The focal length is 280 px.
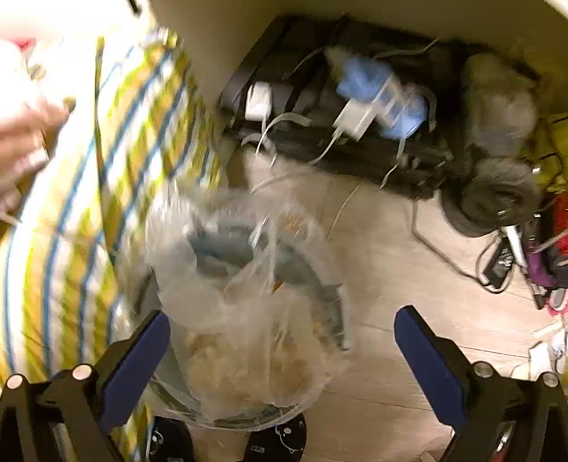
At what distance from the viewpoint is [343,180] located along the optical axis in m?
0.673

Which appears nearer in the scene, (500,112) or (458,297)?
(500,112)

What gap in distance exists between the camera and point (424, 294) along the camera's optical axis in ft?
1.913

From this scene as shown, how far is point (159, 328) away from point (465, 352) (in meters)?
0.709

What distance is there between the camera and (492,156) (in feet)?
1.447

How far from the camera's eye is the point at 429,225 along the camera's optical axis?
627 millimetres

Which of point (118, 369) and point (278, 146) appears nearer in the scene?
point (118, 369)

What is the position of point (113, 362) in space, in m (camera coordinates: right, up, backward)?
(-0.054, -0.041, -0.069)

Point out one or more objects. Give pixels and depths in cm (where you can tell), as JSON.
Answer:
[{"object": "striped pillow", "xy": [100, 189], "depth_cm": 27.4}, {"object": "bin", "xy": [336, 299], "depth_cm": 29.3}, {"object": "clear trash bag", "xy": [256, 340]}]

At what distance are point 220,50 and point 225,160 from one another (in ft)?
0.914

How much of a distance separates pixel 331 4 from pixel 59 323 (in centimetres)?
99.9

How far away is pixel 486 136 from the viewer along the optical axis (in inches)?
18.30

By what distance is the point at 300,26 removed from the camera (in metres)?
0.678

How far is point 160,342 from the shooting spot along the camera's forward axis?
0.320ft

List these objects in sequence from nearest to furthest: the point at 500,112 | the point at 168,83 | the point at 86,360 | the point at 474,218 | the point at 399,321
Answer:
the point at 399,321 → the point at 86,360 → the point at 168,83 → the point at 500,112 → the point at 474,218

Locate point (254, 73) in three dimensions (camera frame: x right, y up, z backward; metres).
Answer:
(-0.071, 0.390, -0.611)

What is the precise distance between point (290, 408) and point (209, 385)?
97mm

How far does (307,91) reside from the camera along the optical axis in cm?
56.5
